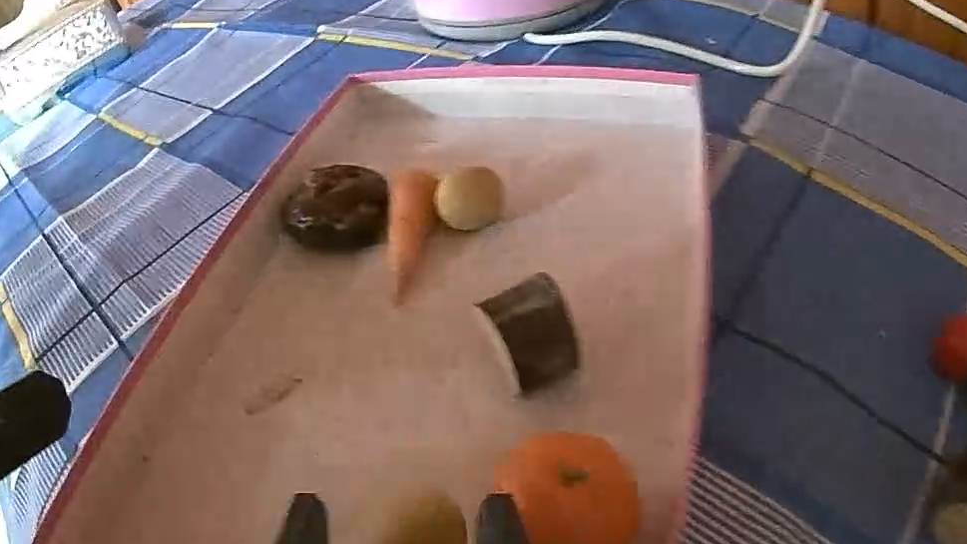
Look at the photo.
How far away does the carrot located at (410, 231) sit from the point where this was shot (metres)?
Its depth is about 0.245 metres.
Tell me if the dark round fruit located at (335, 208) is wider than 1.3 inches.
yes
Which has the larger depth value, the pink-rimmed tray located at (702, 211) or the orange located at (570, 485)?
I'd go with the pink-rimmed tray.
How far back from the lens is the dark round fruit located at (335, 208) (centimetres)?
25.3 centimetres.
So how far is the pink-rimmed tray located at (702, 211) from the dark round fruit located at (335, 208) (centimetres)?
Close to 14.6 centimetres.
